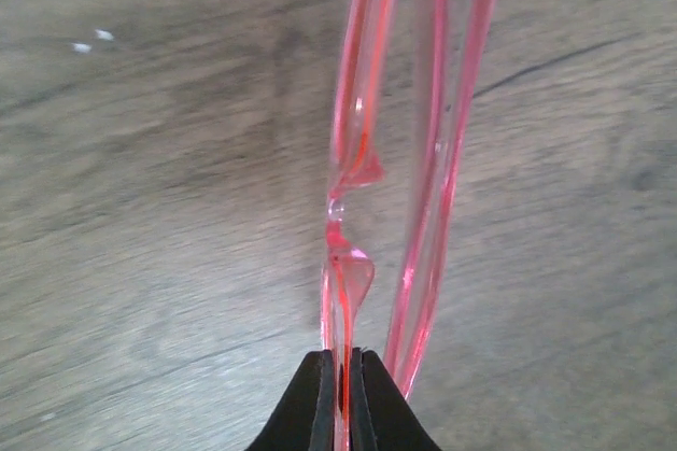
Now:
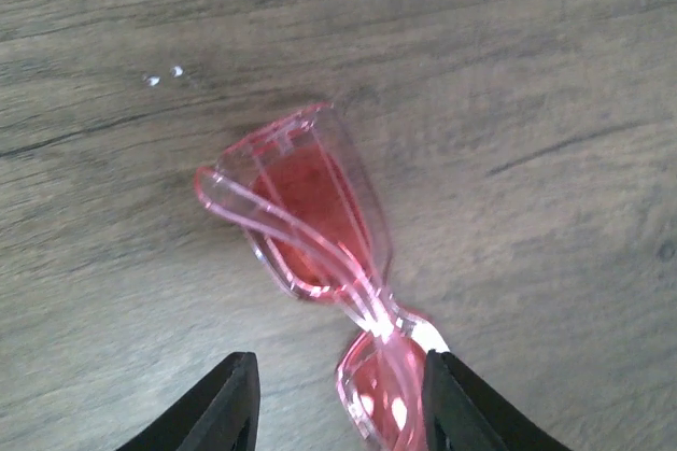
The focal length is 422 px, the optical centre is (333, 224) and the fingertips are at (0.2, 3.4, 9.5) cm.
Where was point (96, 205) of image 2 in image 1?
[45, 175]
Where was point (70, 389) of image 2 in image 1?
[48, 350]
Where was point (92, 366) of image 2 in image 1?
[64, 328]
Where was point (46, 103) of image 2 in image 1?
out of view
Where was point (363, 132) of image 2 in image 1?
[300, 80]
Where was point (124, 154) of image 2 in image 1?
[64, 124]
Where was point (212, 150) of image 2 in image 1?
[149, 112]
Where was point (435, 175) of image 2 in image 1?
[380, 119]
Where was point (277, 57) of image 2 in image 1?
[201, 11]
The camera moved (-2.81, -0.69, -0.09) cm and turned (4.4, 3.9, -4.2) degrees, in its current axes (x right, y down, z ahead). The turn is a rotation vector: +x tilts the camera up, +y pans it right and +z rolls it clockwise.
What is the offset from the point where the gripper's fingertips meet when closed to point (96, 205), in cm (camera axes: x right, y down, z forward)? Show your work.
Match in image 1: (45, 175)
Lens distortion: small
Without the rotation = (45, 175) rotated by (-4.4, -3.9, 4.2) degrees = (7, 183)
Disparity in x = 7 - 96 = -89 px
Pixels from centre = 7 - 333 = -326 px
Depth = (focal length * move right - pixels from centre * move ahead) / disparity = (422 * (-2.81) - (-326) * (-0.09)) / (-89) = (-1185.82 - 29.34) / (-89) = -1215.16 / (-89) = 13.7 cm
Right of the camera = (x - centre x) * depth / focal length = (96 - 333) * 13.7 / 422 = -7.7 cm
Down from the camera = (y - centre y) * depth / focal length = (205 - 224) * 13.7 / 422 = -0.6 cm
From the fingertips = (right, down, depth) - fingertips = (-7.7, -0.6, 13.7) - (0.2, 3.4, 9.5) = (-7.9, -4.0, 4.2) cm
Between the fingers? no
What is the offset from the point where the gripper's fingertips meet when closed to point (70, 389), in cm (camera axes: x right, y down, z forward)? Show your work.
Match in image 1: (48, 350)
Lens distortion: small
Without the rotation = (48, 350) rotated by (-4.4, -3.9, 4.2) degrees = (-15, 370)
Disparity in x = -15 - 70 = -85 px
Pixels from centre = -15 - 333 = -348 px
Depth = (focal length * move right - pixels from centre * move ahead) / disparity = (422 * (-2.81) - (-348) * (-0.09)) / (-85) = (-1185.82 - 31.32) / (-85) = -1217.14 / (-85) = 14.3 cm
Right of the camera = (x - centre x) * depth / focal length = (70 - 333) * 14.3 / 422 = -8.9 cm
Down from the camera = (y - centre y) * depth / focal length = (389 - 224) * 14.3 / 422 = 5.6 cm
From the fingertips = (right, down, depth) - fingertips = (-8.9, 5.6, 14.3) - (0.2, 3.4, 9.5) = (-9.1, 2.2, 4.8) cm
Between the fingers? no
